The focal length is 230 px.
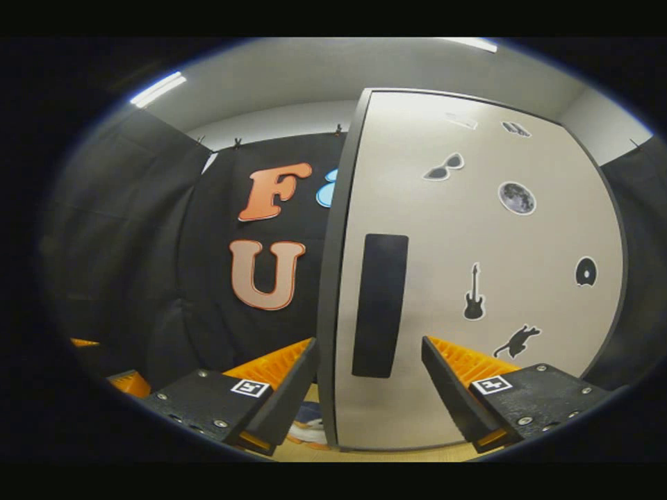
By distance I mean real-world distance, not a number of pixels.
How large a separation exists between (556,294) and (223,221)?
3.320ft

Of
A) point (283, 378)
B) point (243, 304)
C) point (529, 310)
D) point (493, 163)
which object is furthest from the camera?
point (243, 304)

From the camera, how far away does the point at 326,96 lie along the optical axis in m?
1.617

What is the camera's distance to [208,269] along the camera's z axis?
32.51 inches

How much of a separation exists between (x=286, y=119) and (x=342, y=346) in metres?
2.082

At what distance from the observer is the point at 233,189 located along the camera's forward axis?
0.879 metres

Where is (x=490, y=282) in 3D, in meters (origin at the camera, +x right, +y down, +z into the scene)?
(0.138, 0.032, 0.158)

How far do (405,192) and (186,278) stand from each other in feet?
3.275

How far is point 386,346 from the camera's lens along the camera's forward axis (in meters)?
0.172

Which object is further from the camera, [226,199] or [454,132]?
[226,199]

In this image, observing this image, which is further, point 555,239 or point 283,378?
point 555,239

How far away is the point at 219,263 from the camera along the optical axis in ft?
2.698

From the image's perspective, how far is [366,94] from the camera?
0.873ft

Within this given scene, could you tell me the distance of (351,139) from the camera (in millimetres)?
221

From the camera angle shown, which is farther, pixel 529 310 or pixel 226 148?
pixel 226 148

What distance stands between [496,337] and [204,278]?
3.202 feet

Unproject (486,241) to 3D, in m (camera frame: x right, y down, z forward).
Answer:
(0.139, -0.010, 0.168)

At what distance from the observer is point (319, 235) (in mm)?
780

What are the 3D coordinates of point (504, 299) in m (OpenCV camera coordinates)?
(0.152, 0.051, 0.150)

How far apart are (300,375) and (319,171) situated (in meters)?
0.860

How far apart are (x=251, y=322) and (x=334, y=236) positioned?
0.735 meters

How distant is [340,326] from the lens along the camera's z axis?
0.185 metres

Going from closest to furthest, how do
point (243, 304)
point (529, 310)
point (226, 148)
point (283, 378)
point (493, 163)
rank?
point (283, 378) < point (529, 310) < point (493, 163) < point (243, 304) < point (226, 148)
